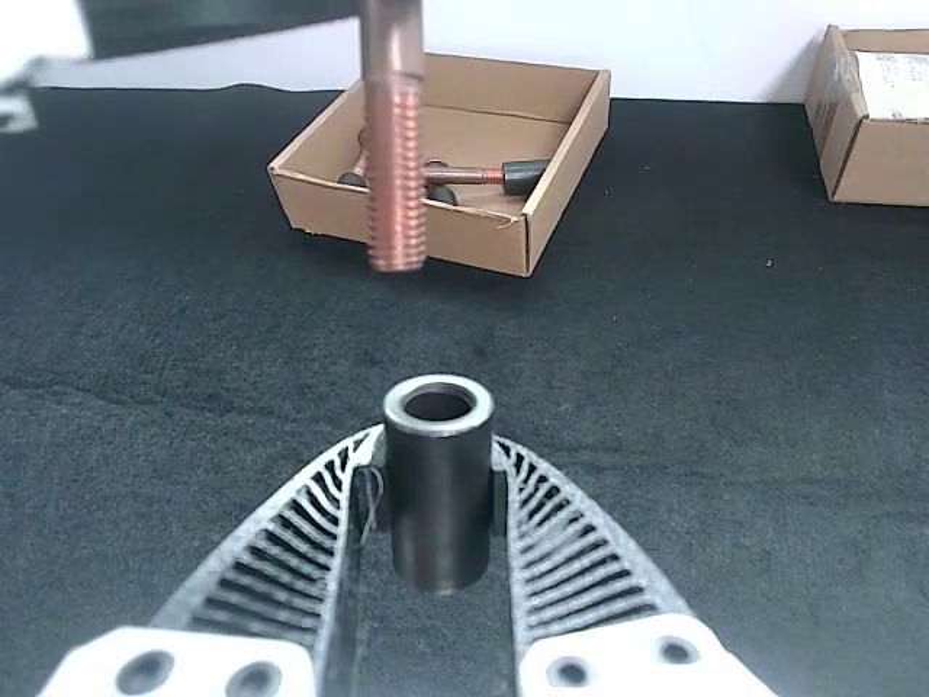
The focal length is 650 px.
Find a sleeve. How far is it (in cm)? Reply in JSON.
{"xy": [437, 495], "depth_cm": 11.6}
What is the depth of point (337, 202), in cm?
35.1
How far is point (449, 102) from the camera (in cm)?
46.3
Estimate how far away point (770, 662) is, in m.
0.21
